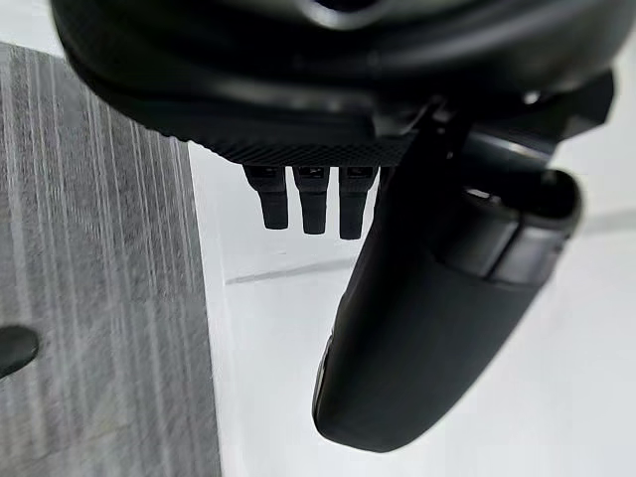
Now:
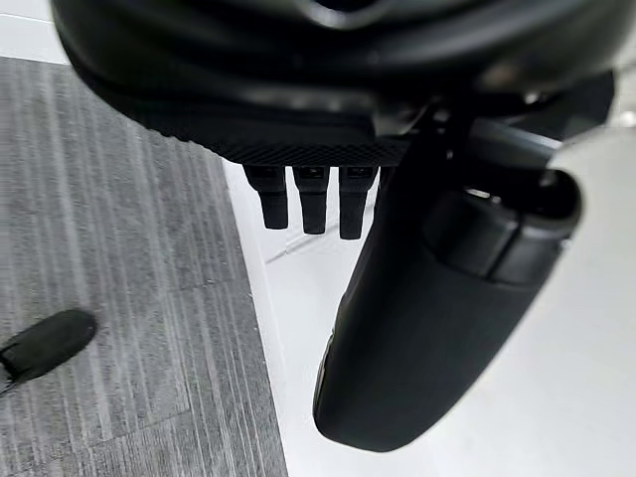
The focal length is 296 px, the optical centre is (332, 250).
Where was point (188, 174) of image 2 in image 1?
[152, 180]
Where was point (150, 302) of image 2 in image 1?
[98, 312]
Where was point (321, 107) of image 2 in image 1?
on the gripper
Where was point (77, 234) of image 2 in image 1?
[22, 234]
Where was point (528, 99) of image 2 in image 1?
on the gripper
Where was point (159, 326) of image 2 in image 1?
[105, 338]
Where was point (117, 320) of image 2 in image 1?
[60, 330]
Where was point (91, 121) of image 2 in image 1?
[52, 113]
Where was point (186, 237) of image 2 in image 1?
[143, 245]
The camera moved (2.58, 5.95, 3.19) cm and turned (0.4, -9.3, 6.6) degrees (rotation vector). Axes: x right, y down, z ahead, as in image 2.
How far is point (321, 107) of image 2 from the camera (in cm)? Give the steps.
In image 1: it moves with the camera, so can't triangulate
Depth ≈ 4.9 cm
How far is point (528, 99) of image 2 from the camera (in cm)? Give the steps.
In image 1: it moves with the camera, so can't triangulate
Depth ≈ 4.6 cm
